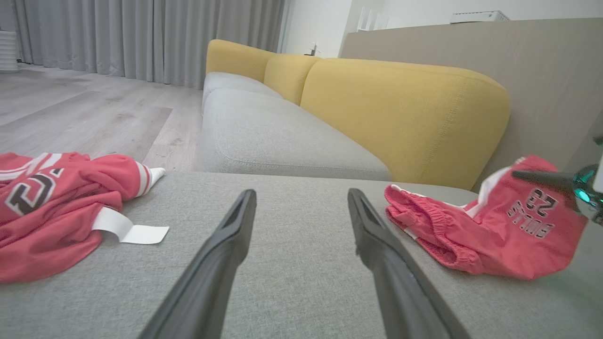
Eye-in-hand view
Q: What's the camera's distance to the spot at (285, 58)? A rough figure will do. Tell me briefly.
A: Along the camera's viewing axis, the spot at (285, 58) is 2.0 m out.
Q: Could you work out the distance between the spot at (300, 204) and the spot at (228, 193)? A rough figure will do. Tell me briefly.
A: A string stretched from the spot at (300, 204) to the spot at (228, 193) would measure 0.1 m.
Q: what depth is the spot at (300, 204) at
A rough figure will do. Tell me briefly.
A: The spot at (300, 204) is at a depth of 0.3 m.
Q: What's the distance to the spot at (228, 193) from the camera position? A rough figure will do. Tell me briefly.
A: The spot at (228, 193) has a depth from the camera of 0.3 m.
